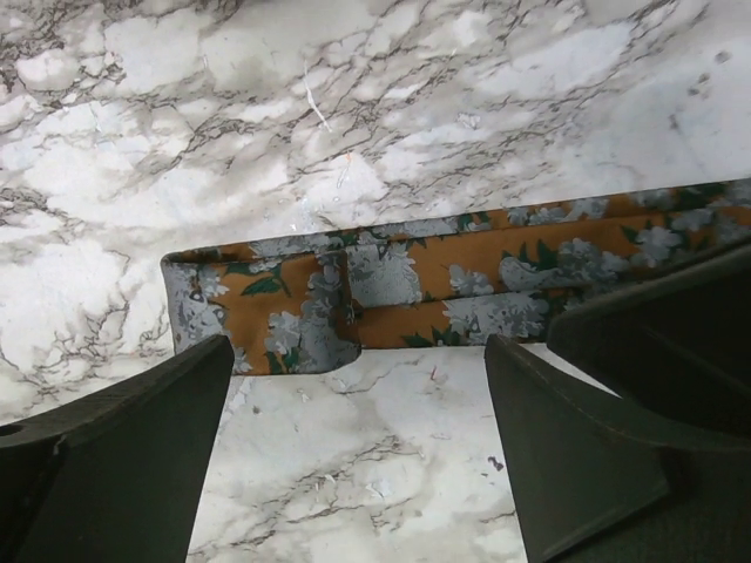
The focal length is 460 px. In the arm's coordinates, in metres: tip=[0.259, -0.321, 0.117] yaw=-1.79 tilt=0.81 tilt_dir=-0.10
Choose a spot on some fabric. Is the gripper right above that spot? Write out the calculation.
Fabric: pixel (298, 304)
Spot straight below the gripper: (387, 311)
Gap right in the image ≈ -0.032 m
Gap up in the image ≈ 0.009 m
Image right, in the arm's axes = (cos(yaw), sin(yaw)) = (cos(-1.79), sin(-1.79)) = (-0.217, -0.976)
Image up, in the arm's axes = (-sin(yaw), cos(yaw)) = (0.976, -0.217)
Move = gap right × image right + gap up × image up = -0.032 × (-0.217, -0.976) + 0.009 × (0.976, -0.217) = (0.016, 0.029) m
Goal = tip + move = (0.259, -0.321) + (0.016, 0.029) = (0.275, -0.292) m
Length of the move = √(0.016² + 0.029²) = 0.033 m
Lined up (within 0.02 m)? 0.033 ≥ 0.02, so no
